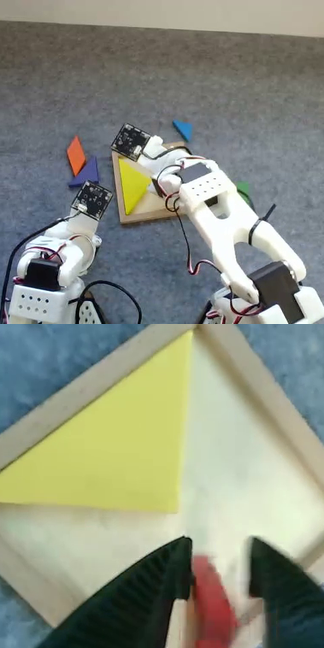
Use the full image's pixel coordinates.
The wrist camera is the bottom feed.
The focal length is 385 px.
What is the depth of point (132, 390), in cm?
13.5
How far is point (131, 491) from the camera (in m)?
0.14
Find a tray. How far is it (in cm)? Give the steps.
Pixel: (280, 416)
Opposite edges: (36, 611), (301, 416)
Span in the image = sqrt((301 - 36)**2 + (611 - 416)**2) = 329 px
Physical span ~ 12.1 cm
Distance from the camera = focal length * physical span / span in the image = 385 * 12.1 / 329 = 14.2 cm
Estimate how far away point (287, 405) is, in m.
0.15
